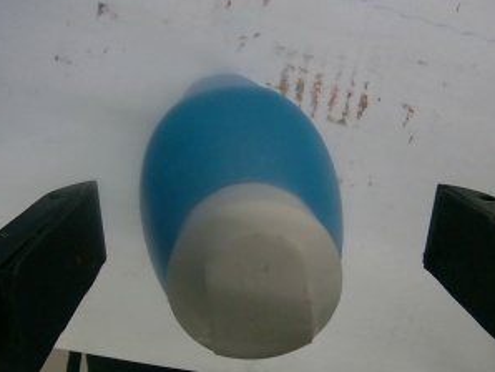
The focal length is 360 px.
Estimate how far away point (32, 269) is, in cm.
6.6
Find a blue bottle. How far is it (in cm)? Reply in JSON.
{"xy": [243, 206], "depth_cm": 6.3}
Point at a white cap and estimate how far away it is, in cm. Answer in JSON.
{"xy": [254, 276], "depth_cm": 5.6}
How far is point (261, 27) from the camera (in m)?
0.23
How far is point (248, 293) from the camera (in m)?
0.06
